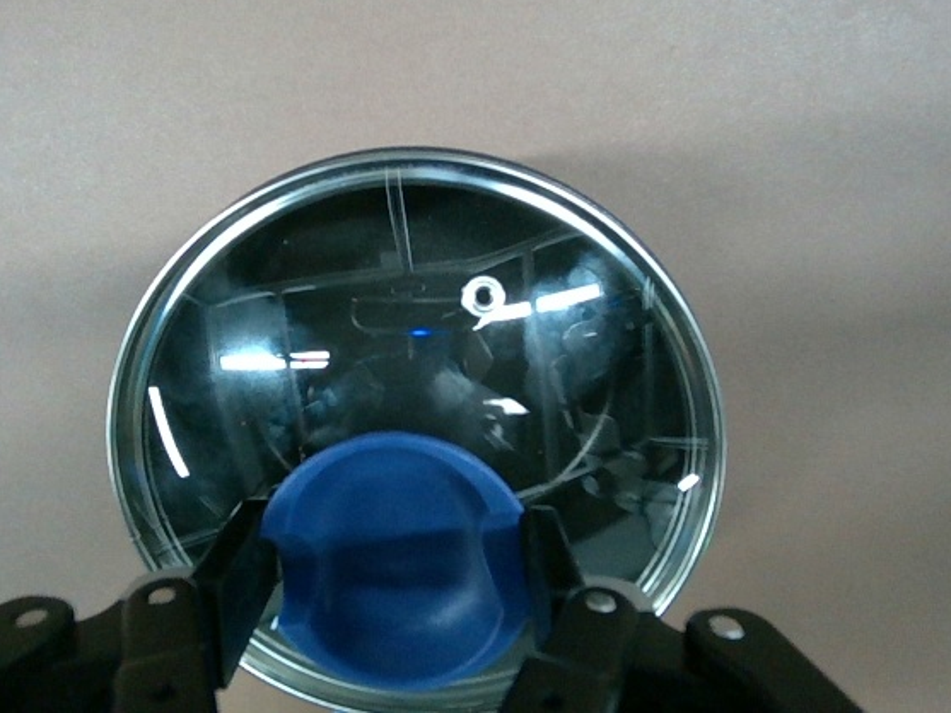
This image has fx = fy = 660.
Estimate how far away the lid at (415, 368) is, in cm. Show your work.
Physical size ≈ 16.0 cm
Edges: (125, 343), (717, 395)
Size in the image = sqrt((717 - 125)^2 + (395 - 343)^2) = 594 px
Distance = focal length * physical size / size in the image = 660 * 16.0 / 594 = 17.8 cm
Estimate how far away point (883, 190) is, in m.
0.24
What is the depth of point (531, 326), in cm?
19.0
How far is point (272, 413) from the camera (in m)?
0.19
